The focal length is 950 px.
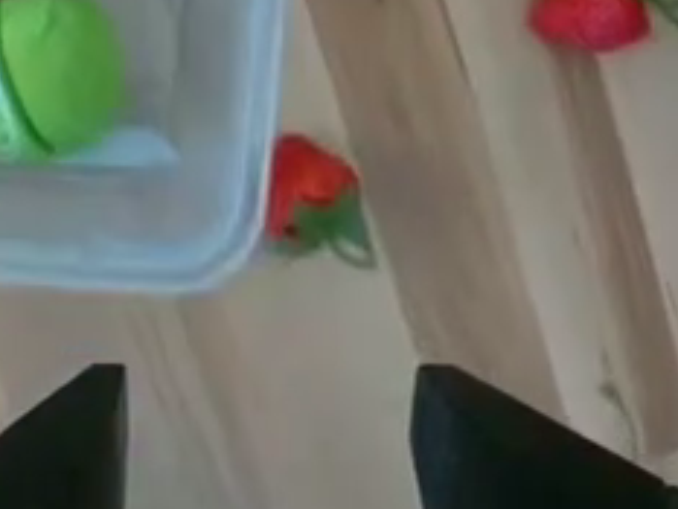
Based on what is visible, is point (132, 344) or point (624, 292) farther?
point (624, 292)

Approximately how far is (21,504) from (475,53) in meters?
0.273

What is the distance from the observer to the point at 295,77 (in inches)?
12.09

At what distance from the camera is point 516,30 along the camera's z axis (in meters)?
0.320

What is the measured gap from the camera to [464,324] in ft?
1.079

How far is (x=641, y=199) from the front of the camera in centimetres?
33.6

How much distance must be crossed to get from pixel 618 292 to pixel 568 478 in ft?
0.885

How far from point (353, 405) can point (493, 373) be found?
49 millimetres

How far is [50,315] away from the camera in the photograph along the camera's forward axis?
300mm

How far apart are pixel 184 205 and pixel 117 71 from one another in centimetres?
5.2

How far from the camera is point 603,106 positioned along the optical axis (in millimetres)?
329

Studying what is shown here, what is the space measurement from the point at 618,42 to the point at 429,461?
237 millimetres

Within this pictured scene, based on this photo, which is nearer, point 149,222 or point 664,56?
point 149,222

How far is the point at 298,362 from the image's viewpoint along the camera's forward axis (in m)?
0.319

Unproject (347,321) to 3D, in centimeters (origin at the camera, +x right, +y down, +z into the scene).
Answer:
(0.2, 2.2, 32.0)

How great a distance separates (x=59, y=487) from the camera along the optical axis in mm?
71

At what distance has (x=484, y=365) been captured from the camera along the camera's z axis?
0.332 m

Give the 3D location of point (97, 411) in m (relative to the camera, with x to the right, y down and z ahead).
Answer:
(-0.023, 0.015, 0.088)

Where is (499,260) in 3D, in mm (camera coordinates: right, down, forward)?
(52, 2, 329)

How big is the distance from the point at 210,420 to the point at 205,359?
2.1 centimetres

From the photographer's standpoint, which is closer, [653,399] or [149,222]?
[149,222]
